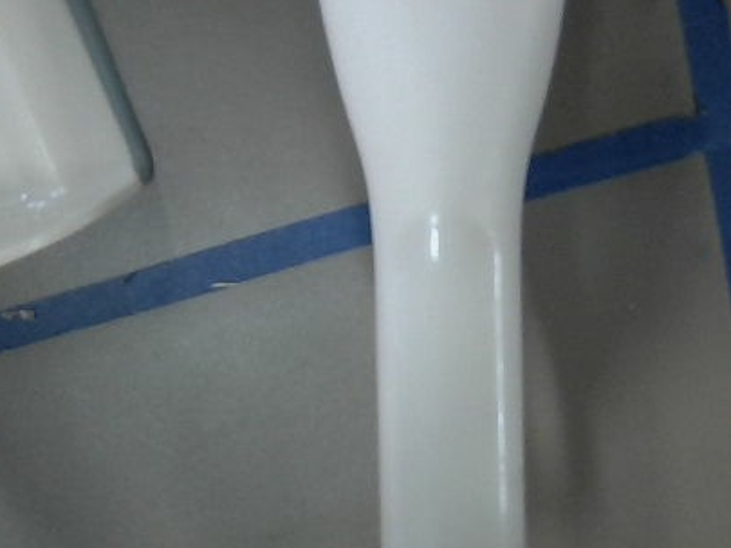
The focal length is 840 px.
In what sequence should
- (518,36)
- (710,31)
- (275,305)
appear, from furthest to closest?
1. (275,305)
2. (710,31)
3. (518,36)

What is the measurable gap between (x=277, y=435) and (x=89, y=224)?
68mm

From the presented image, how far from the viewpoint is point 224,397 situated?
0.208 meters

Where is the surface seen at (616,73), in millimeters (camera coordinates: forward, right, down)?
(183, 54, -43)

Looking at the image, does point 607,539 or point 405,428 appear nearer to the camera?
point 405,428

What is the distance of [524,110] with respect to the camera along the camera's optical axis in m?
0.125

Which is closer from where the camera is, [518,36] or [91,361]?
[518,36]

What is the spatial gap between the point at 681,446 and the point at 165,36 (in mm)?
155

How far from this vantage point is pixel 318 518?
21.6cm

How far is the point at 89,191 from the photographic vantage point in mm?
195

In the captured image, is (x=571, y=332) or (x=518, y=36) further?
(x=571, y=332)

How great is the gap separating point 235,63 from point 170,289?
0.055 meters

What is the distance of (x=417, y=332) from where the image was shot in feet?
0.413

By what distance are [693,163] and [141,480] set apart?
0.155 m

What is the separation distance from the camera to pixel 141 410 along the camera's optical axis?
8.26 inches

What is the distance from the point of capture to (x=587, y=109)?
185mm

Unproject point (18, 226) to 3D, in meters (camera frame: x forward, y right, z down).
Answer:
(0.197, -0.080, -0.011)

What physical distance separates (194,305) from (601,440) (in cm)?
10.6

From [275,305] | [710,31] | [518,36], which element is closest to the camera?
[518,36]

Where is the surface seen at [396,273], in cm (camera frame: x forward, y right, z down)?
(12.8, 0.5, 0.0)

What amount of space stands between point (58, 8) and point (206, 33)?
3.2 cm

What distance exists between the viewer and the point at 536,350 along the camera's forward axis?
0.657ft

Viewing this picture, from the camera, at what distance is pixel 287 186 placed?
193 mm
